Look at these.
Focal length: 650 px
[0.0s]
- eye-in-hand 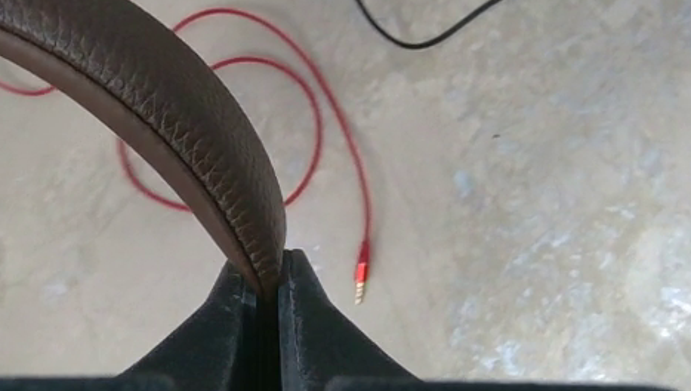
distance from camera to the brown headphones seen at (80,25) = 0.099 m.
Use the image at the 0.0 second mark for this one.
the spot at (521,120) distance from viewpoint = 0.371 m.
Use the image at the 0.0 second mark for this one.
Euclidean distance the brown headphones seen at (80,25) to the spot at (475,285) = 0.310 m.
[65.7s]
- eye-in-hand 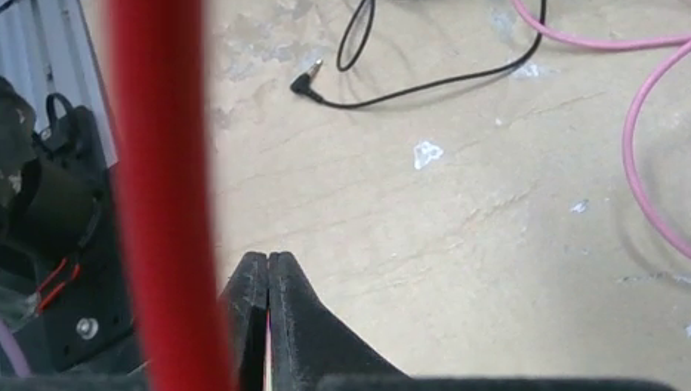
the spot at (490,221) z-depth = 0.337 m.
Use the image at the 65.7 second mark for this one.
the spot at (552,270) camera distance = 0.316 m.
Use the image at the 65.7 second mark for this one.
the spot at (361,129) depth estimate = 0.390 m.
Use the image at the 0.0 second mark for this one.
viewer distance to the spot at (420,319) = 0.382 m.
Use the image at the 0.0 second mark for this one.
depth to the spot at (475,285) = 0.376 m.
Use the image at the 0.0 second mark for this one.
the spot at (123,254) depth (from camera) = 0.419 m.
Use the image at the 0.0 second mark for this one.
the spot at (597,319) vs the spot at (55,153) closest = The spot at (597,319).
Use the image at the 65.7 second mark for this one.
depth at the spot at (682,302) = 0.291 m.
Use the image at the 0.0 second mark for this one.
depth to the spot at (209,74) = 0.118 m.
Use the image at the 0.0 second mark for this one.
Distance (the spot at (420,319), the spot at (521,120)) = 0.126 m.
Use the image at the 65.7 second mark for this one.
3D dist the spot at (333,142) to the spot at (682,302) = 0.199 m.
